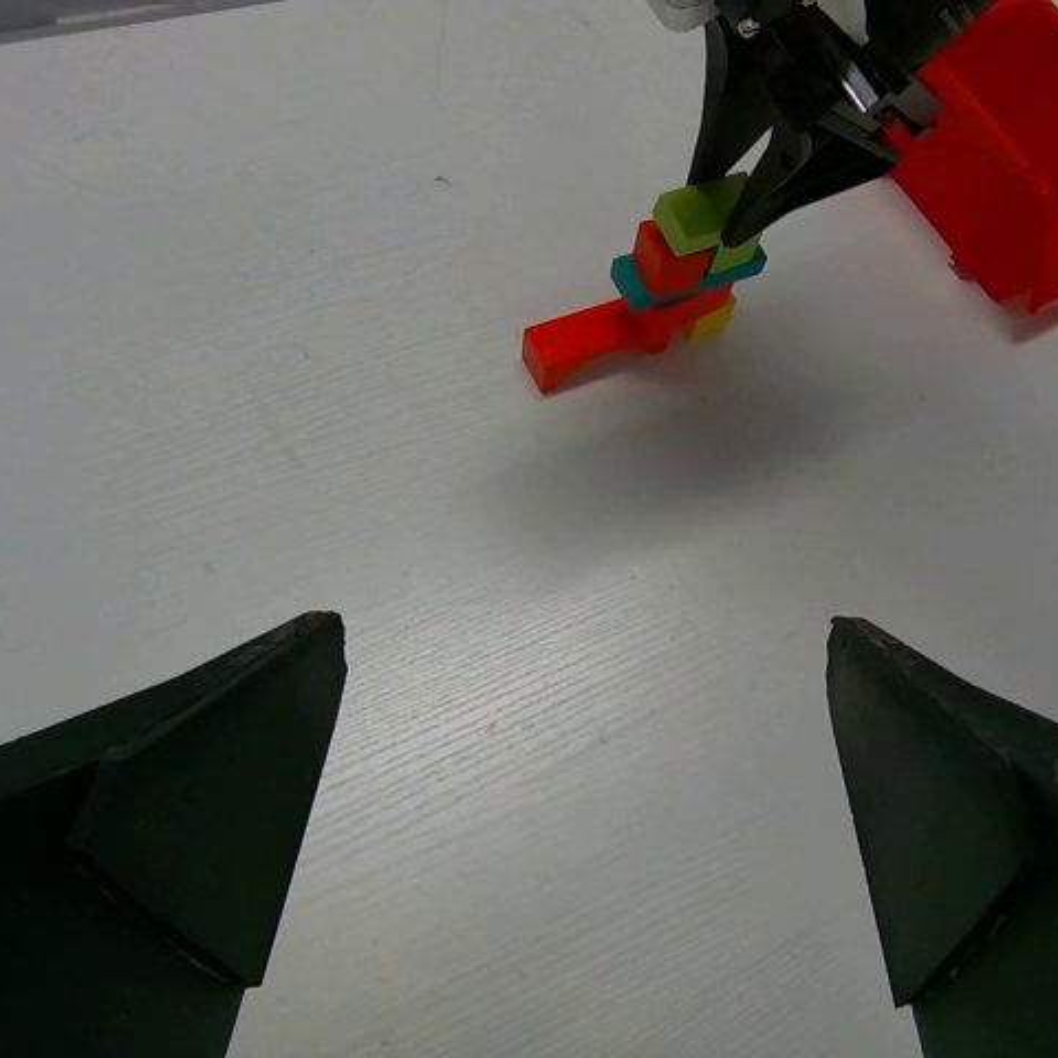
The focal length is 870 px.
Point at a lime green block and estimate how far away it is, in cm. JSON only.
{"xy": [688, 214], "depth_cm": 37.6}
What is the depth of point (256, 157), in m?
0.48
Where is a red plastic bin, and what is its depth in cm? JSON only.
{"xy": [1021, 78], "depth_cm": 55.4}
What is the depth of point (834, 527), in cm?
44.4
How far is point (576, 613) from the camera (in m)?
0.40
